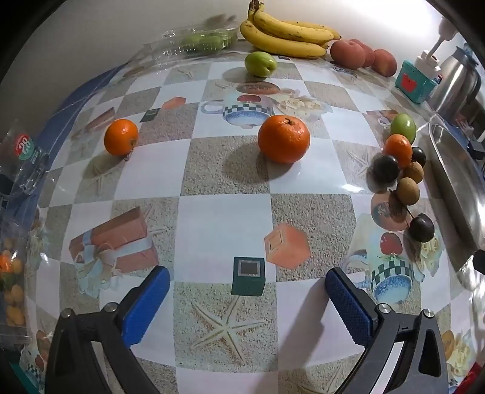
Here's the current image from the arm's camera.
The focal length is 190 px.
which one is more distant the teal box @ (248, 277) or the green fruit @ (260, 63)
Probably the green fruit.
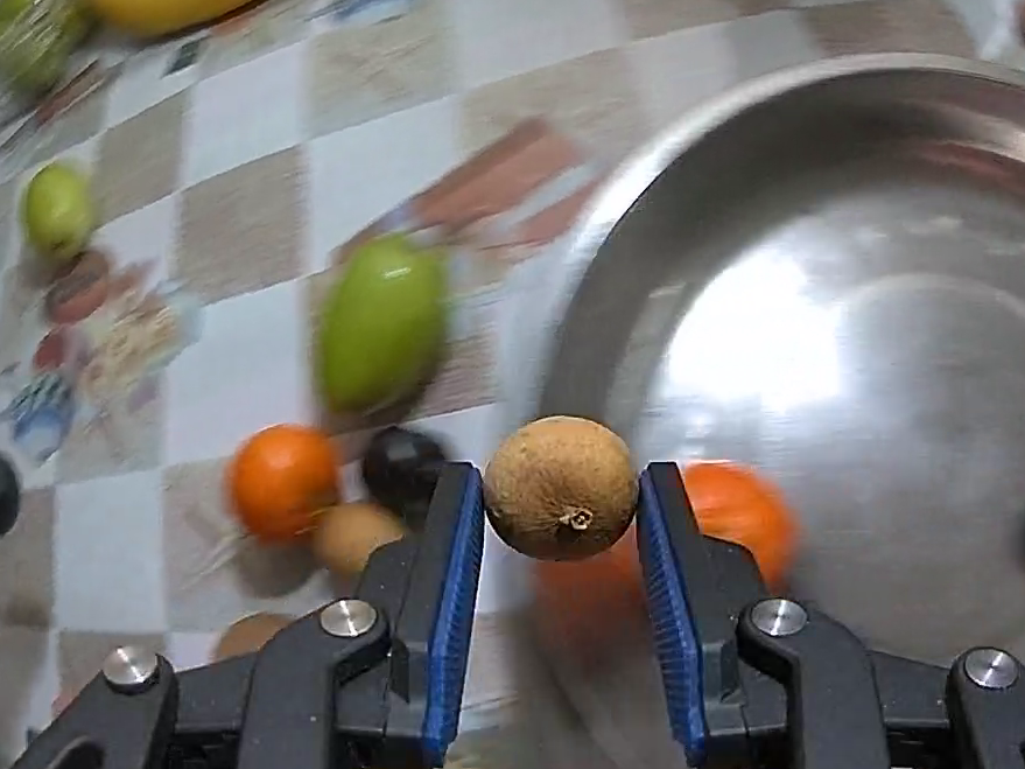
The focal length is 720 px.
which one is more distant the green mango @ (383, 316) or the brown fruit @ (557, 486)
Probably the green mango.
